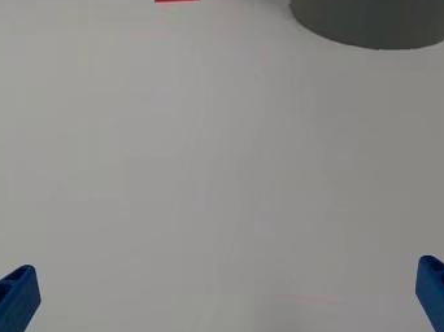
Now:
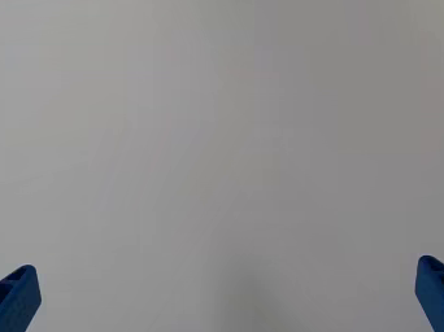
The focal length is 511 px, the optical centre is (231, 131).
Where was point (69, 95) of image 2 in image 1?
[138, 183]
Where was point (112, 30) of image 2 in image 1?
[185, 111]
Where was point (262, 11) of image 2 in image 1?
[343, 118]
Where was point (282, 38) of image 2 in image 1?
[364, 157]
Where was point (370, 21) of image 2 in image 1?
out of view
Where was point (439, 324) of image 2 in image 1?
on the gripper
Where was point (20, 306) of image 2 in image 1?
on the gripper
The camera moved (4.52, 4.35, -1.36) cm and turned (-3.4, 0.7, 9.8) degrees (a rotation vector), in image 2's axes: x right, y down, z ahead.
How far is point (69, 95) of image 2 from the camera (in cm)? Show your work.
Same point in image 1: (138, 183)
Lens distortion: small
Without the rotation = (138, 183) rotated by (3.4, -0.7, -9.8) degrees = (140, 168)
Parallax in y = 168 - 95 = 73 px
Pixels from centre = 168 - 131 = 37 px
Depth = (focal length * move down - pixels from centre * move ahead) / parallax = (511 * 4.35 - 37 * (-1.36)) / 73 = (2222.85 - (-50.32)) / 73 = 2273.17 / 73 = 31.1 cm
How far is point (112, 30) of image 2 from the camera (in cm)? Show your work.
Same point in image 1: (185, 111)
Lens distortion: small
Without the rotation = (185, 111) rotated by (3.4, -0.7, -9.8) degrees = (173, 89)
Parallax in x = 173 - 112 = 61 px
Pixels from centre = 173 - 231 = -58 px
Depth = (focal length * move right - pixels from centre * move ahead) / parallax = (511 * 4.52 - (-58) * (-1.36)) / 61 = (2309.72 - 78.88) / 61 = 2230.84 / 61 = 36.6 cm
